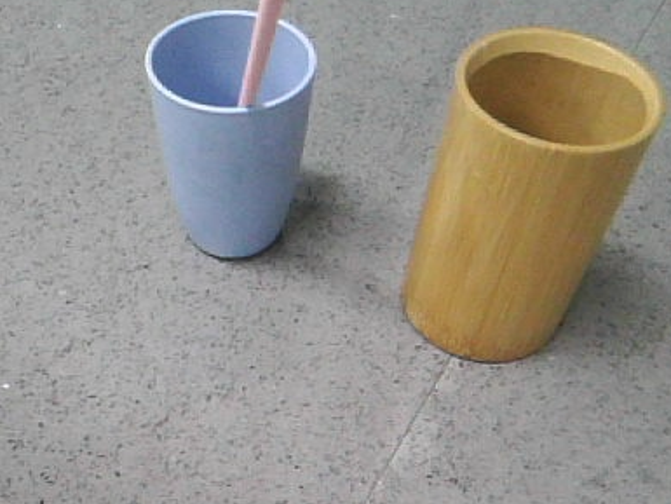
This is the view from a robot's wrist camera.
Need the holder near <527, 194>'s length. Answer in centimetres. 14.9 cm
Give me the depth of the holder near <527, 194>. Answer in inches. 13.3 in
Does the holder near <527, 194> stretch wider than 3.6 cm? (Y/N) Y
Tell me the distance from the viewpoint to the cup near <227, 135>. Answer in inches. 15.0 in
